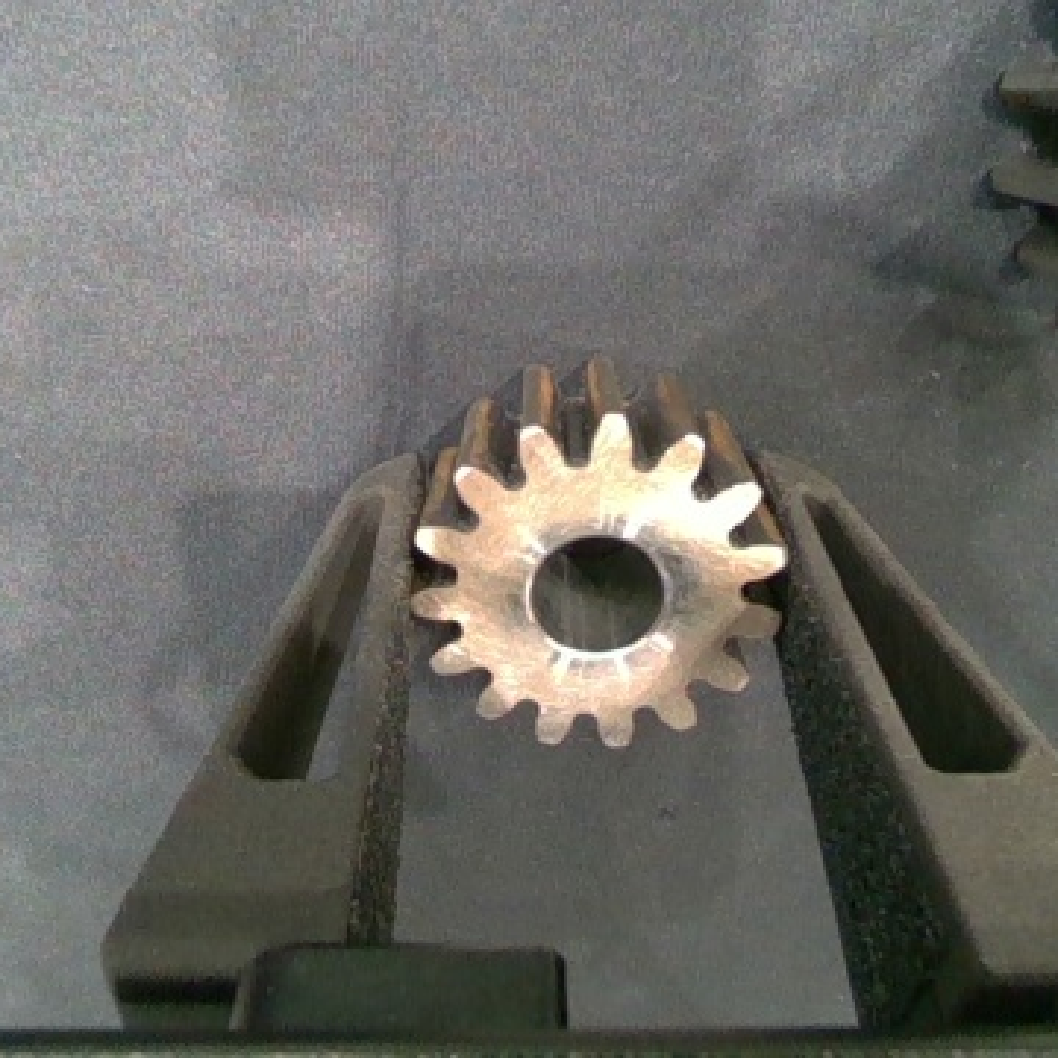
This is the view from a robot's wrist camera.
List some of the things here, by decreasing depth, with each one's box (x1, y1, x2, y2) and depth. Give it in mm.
- large metal gear: [411, 359, 788, 746], 109 mm
- gray metal part: [103, 456, 423, 1023], 69 mm

